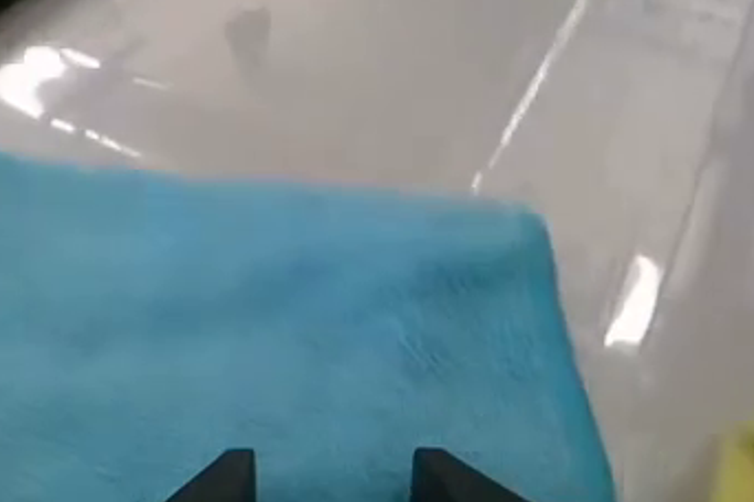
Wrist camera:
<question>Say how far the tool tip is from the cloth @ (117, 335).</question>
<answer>6 cm</answer>
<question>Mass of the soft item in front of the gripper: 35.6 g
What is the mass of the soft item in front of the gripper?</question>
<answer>The soft item in front of the gripper has a mass of 35.6 g.</answer>
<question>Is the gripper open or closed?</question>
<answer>Open</answer>
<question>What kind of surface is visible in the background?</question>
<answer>A shiny, pale grey surface</answer>
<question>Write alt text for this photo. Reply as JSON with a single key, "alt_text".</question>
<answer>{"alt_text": "A blue cloth on a shiny pale grey surface, with two dark gripper fingertips at the bottom edge and a bit of yellow at the lower right."}</answer>
